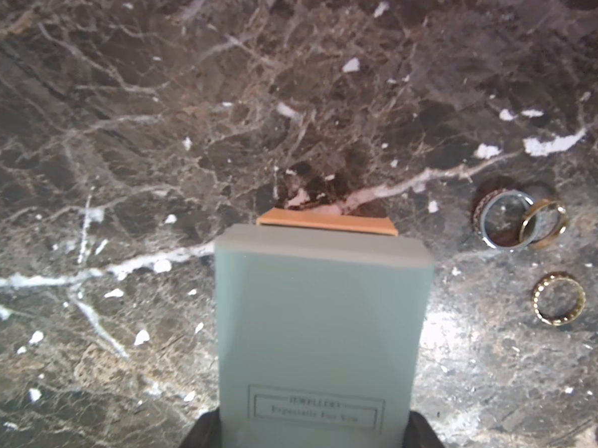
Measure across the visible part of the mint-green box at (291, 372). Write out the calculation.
True size ≈ 4.9 cm
Edges: (219, 372), (414, 372)
Size in pixels = 414 - 219 = 195 px
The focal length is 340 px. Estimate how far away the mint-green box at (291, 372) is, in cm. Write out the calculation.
Distance = focal length * true size / size in pixels = 340 * 4.9 / 195 = 8.5 cm
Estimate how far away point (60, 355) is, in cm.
16.6
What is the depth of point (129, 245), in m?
0.15
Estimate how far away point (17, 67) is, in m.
0.14
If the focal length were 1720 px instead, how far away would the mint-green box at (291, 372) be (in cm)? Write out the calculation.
Distance = focal length * true size / size in pixels = 1720 * 4.9 / 195 = 43.2 cm
